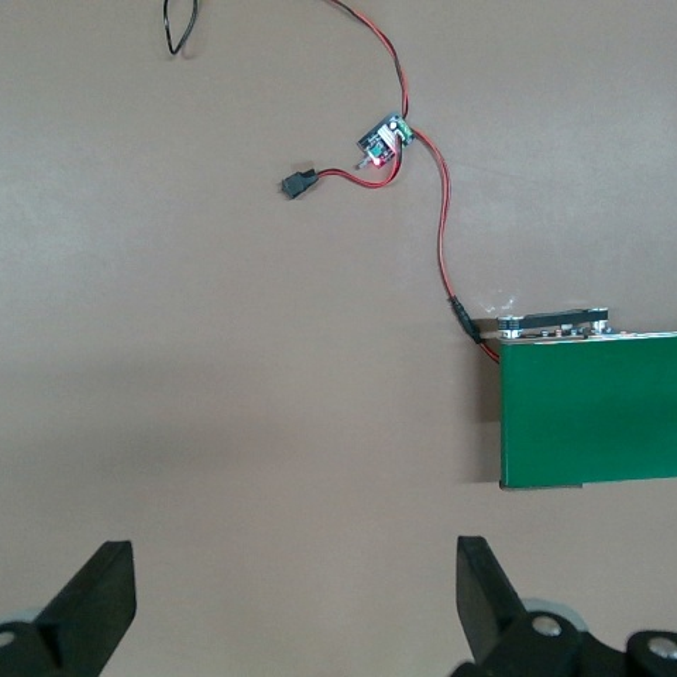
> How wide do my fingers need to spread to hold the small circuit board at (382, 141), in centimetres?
About 3.5 centimetres
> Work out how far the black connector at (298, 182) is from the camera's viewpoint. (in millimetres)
About 566 millimetres
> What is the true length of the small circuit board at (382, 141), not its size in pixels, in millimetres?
About 61 millimetres
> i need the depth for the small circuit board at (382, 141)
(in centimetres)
About 56.4 centimetres
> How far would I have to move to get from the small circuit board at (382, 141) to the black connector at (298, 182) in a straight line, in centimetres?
About 9.7 centimetres
